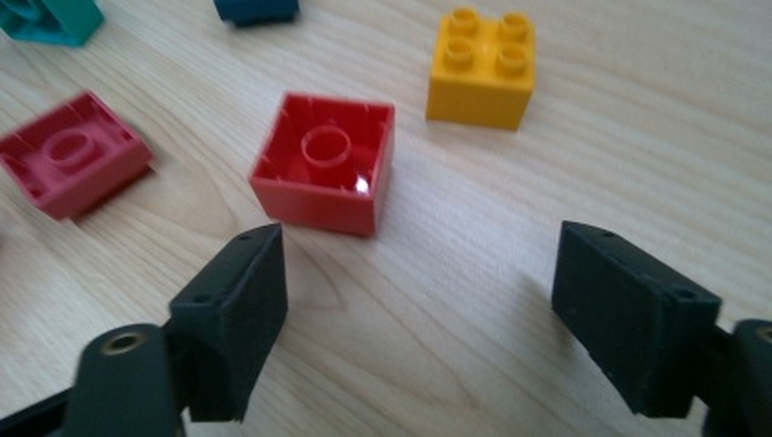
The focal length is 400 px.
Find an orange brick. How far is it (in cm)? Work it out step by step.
Pixel: (483, 68)
Endpoints: (431, 60), (534, 74)
Apparent span = sqrt((534 - 431)^2 + (74 - 60)^2) = 104 px
Real span: about 3.1 cm
Depth = focal length * real span / apparent span = 400 * 3.1 / 104 = 11.9 cm
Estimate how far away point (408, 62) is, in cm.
15.2
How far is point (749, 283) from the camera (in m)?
0.108
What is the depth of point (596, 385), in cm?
9.5
